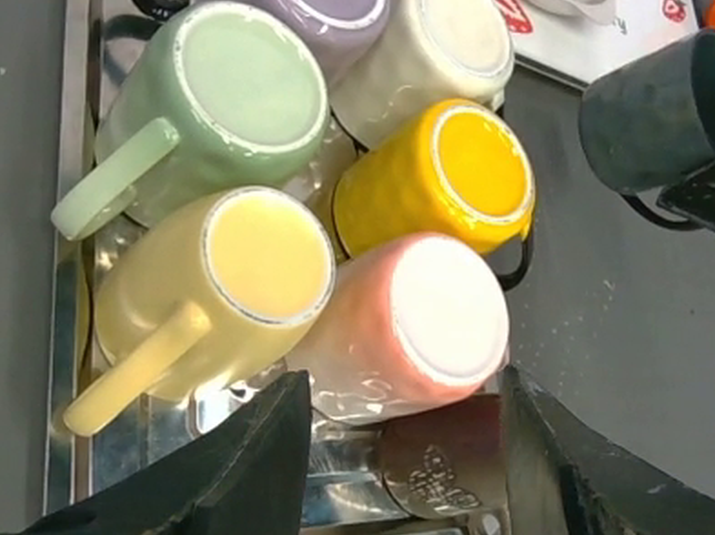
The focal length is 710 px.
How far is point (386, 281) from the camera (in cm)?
31.7
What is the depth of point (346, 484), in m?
0.379
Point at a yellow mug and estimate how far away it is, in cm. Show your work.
Pixel: (452, 175)
Edge pixels: (352, 166), (534, 204)
Size in pixels = sqrt((534 - 352)^2 + (204 - 166)^2) = 186 px
Physical size ≈ 10.4 cm
Distance from the camera = focal length * physical size / size in pixels = 710 * 10.4 / 186 = 39.7 cm
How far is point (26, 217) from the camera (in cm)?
32.0
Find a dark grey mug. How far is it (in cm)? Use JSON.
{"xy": [666, 113], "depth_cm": 42.8}
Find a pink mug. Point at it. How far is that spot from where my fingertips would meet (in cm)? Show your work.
Where the fingertips would meet: pixel (403, 387), depth ≈ 14.9 cm
Pink mug: pixel (408, 339), depth ≈ 31.4 cm
Ahead = object depth - fingertip depth = 31.4 - 14.9 = 16.5 cm
Right of the fingertips ≈ 0.3 cm
Down from the fingertips ≈ 0.0 cm
Distance = sqrt(ahead^2 + right^2 + down^2) = sqrt(16.5^2 + 0.3^2 + 0.0^2) = 16.5 cm
